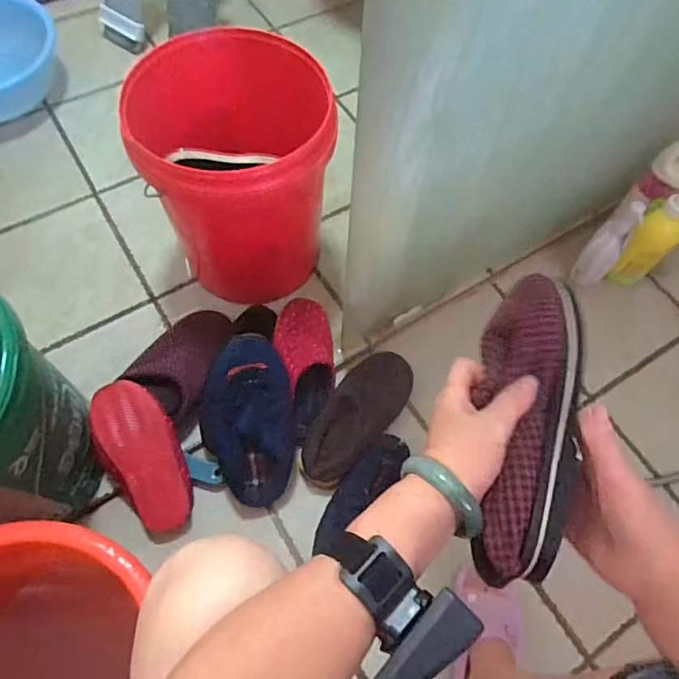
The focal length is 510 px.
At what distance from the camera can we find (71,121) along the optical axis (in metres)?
1.166

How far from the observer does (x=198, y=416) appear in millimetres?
855

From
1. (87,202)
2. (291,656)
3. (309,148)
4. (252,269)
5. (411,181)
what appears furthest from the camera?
(87,202)

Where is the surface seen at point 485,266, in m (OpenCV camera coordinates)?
(0.291, -0.144, 1.013)

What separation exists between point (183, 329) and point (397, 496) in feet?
2.016

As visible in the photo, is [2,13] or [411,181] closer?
[411,181]

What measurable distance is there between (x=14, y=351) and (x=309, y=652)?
456 millimetres

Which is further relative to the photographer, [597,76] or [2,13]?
[2,13]

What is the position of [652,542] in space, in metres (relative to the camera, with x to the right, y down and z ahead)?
(0.200, 0.130, 0.326)

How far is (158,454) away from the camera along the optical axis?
2.571ft

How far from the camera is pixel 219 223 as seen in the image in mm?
798

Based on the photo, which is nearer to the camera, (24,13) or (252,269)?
(252,269)

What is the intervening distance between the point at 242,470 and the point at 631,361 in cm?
74.2

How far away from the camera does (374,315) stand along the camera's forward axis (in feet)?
2.900

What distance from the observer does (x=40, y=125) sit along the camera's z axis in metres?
1.141

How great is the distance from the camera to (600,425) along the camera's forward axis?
1.141 ft

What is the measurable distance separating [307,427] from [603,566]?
1.743ft

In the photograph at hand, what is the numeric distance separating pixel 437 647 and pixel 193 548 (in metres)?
0.178

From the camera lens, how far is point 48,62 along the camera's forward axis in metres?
1.151

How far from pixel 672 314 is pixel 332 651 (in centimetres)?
101.6

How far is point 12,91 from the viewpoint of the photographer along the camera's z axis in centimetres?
113.5

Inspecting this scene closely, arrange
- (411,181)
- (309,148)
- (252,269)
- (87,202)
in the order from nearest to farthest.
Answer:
(411,181) → (309,148) → (252,269) → (87,202)

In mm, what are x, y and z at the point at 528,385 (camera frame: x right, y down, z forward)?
(144, 35, 389)
